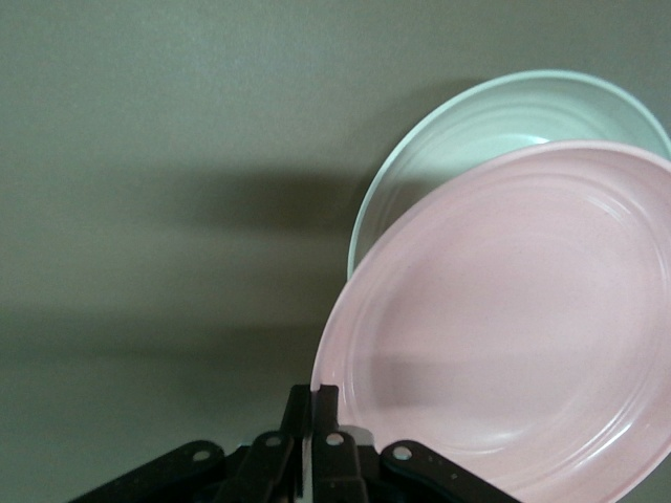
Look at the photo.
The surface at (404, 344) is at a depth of 17.3 cm.
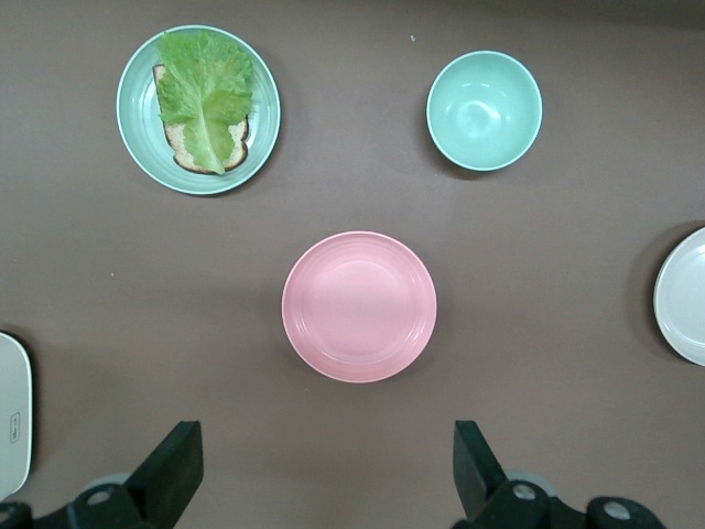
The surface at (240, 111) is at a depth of 52.6 cm.
